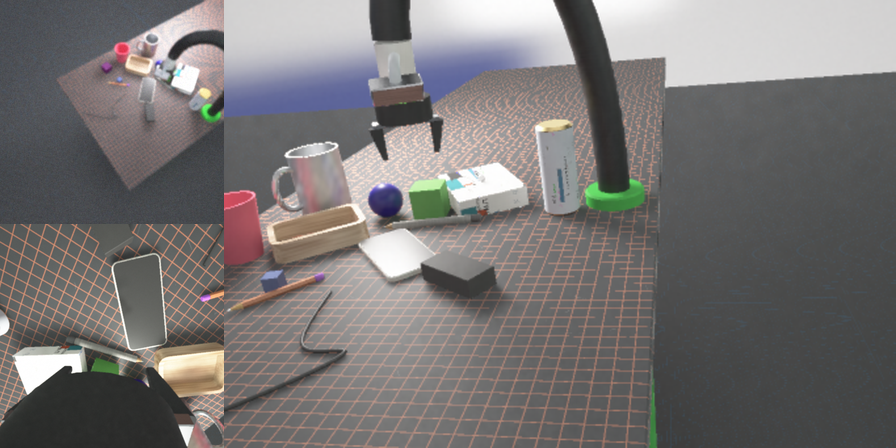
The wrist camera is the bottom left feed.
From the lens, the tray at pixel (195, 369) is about 24.5 centimetres away.
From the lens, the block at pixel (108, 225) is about 14.7 centimetres away.
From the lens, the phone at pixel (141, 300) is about 19.4 centimetres away.
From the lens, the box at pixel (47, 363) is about 22.0 centimetres away.
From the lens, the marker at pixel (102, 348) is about 22.8 centimetres away.
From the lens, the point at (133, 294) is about 19.1 centimetres away.
